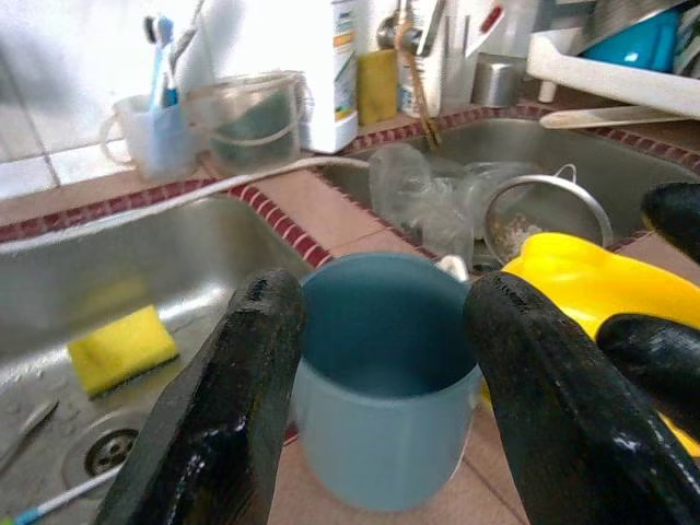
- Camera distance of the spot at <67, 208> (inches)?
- 17.8 in
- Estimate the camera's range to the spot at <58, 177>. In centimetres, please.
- 48.0 cm
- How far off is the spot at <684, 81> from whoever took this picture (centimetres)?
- 52.5 cm
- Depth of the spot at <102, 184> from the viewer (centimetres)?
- 48.9 cm
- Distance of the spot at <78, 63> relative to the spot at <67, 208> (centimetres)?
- 14.6 cm
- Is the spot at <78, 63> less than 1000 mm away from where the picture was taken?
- yes
